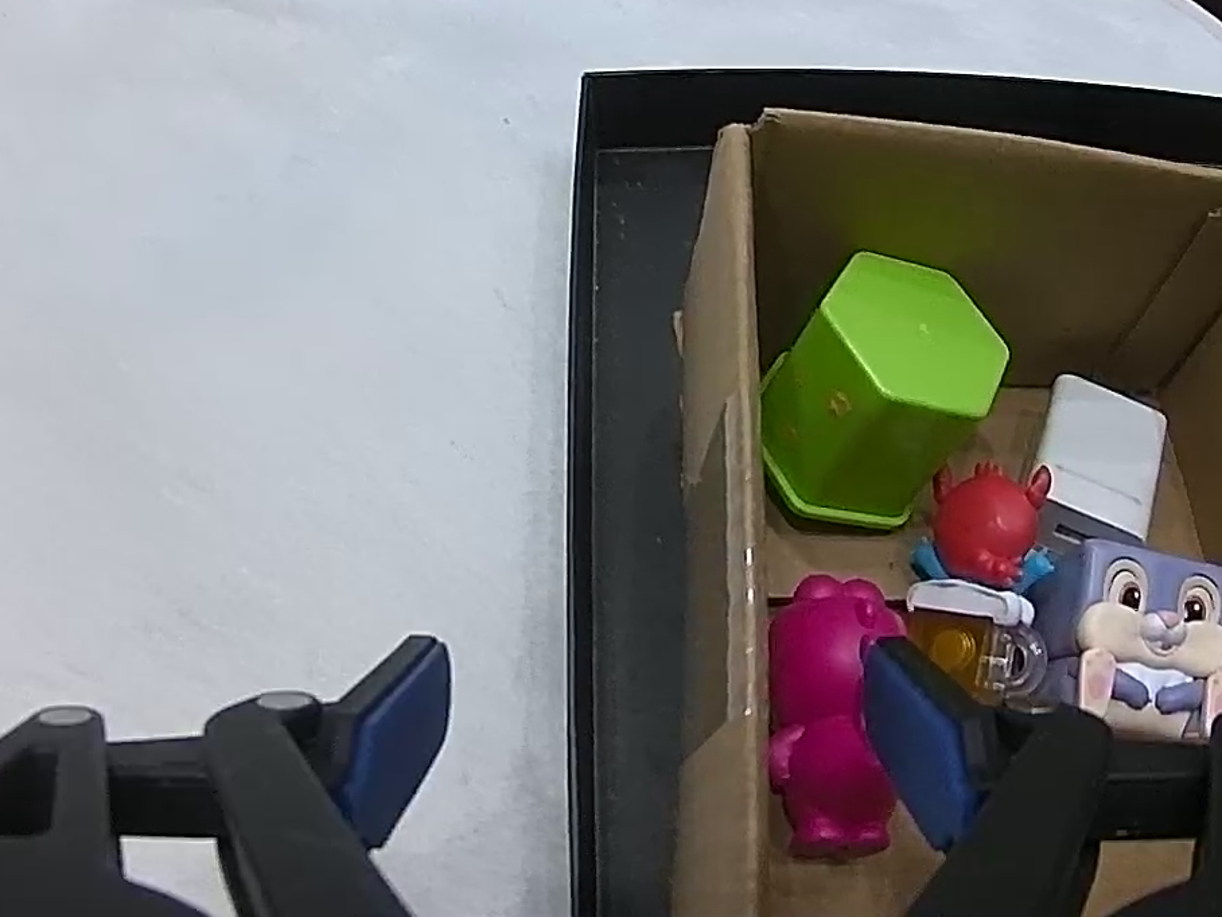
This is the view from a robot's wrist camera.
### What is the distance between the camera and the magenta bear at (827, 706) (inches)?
8.4 inches

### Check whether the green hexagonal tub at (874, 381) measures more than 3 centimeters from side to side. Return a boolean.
true

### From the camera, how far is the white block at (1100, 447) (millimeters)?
261 millimeters

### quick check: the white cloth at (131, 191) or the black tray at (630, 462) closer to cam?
the black tray

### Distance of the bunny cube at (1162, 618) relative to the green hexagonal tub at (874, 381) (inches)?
3.6 inches

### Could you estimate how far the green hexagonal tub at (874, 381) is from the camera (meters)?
0.224 meters

